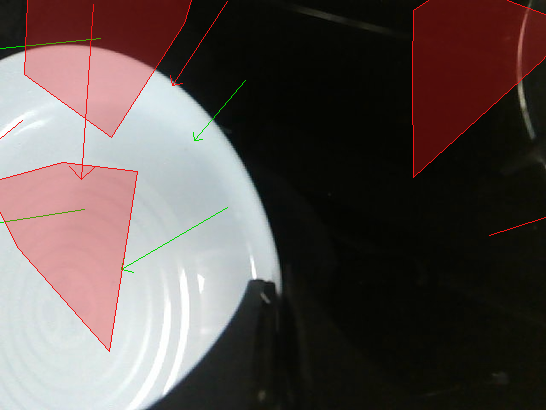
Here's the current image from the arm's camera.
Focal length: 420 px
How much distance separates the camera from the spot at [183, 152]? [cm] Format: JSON {"value_cm": 13.1}
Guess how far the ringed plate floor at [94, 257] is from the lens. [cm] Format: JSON {"value_cm": 13.6}
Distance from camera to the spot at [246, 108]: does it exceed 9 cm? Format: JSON {"value": true}
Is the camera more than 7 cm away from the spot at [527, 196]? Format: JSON {"value": true}
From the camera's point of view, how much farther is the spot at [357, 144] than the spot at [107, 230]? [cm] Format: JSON {"value_cm": 5.1}
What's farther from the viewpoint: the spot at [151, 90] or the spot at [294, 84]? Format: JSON {"value": "spot at [294, 84]"}
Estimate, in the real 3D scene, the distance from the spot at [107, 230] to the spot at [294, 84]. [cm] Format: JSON {"value_cm": 10.9}
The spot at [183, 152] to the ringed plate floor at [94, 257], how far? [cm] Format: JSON {"value_cm": 4.5}
